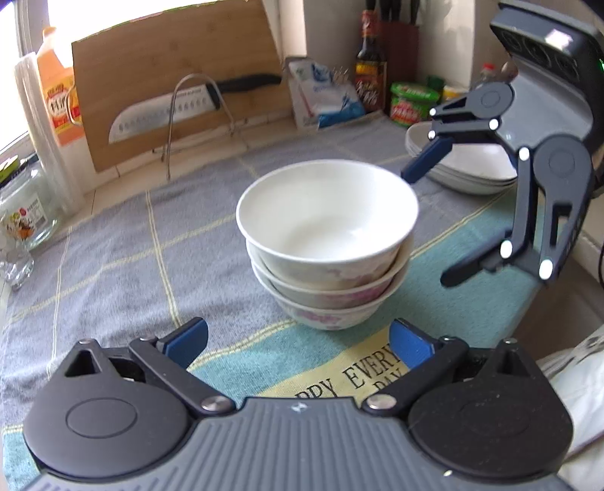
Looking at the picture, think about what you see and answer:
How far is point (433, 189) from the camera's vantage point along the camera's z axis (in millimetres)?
324

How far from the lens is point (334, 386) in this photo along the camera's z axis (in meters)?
0.169

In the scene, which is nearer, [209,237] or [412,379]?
[412,379]

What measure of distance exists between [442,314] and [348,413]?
0.600 ft

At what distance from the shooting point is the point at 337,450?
44 millimetres

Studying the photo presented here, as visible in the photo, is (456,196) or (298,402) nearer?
(298,402)

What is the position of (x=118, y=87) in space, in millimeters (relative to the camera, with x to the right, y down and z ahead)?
(-278, -252, 315)

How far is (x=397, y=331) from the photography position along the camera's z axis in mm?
117

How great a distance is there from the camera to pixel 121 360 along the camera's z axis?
0.081m

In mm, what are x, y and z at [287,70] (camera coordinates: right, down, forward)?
(-23, -353, 472)

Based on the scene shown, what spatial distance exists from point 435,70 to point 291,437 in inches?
27.92

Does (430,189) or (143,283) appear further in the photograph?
(430,189)

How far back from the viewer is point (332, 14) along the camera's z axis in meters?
0.455

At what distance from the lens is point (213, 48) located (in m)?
0.365

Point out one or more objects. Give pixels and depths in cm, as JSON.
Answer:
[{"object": "grey checked cloth", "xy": [113, 242], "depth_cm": 29.3}]

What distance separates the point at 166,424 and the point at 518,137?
0.714ft

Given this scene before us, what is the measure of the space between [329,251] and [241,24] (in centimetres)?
44.7

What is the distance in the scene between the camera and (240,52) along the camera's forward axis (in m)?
0.387
